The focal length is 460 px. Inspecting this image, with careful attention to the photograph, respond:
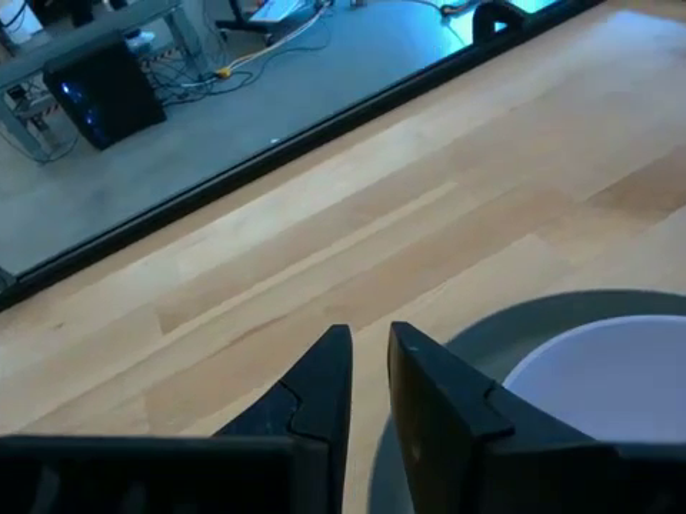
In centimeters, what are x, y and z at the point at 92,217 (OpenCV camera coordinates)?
(-121.1, -18.9, 215.4)

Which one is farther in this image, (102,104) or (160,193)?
(102,104)

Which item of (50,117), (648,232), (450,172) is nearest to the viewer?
(648,232)

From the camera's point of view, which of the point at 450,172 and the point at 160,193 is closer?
the point at 450,172

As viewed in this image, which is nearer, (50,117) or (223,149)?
(223,149)

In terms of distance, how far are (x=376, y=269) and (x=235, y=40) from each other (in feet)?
11.172

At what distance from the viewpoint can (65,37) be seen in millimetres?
2450

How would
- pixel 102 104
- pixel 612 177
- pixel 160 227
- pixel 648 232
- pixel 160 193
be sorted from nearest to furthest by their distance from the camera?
pixel 648 232
pixel 612 177
pixel 160 227
pixel 160 193
pixel 102 104

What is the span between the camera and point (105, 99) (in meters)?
2.570

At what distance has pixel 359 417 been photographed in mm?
301

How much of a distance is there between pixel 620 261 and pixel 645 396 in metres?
0.126

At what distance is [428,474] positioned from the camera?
0.245ft

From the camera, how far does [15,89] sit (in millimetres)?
2644

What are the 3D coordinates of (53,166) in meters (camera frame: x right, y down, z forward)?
(-1.733, -0.543, 2.655)

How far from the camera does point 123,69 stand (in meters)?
2.532

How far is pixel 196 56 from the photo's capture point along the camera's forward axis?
10.097 ft

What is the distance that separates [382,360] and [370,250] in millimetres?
106

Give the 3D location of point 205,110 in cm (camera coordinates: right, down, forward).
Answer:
(-80.5, -85.2, 265.1)

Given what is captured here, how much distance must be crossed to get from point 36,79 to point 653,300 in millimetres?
3233

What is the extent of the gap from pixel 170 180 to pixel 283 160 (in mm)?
1890

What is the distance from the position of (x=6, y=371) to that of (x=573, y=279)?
0.483m

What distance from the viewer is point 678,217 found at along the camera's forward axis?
34.8 centimetres

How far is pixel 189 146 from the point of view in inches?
94.35
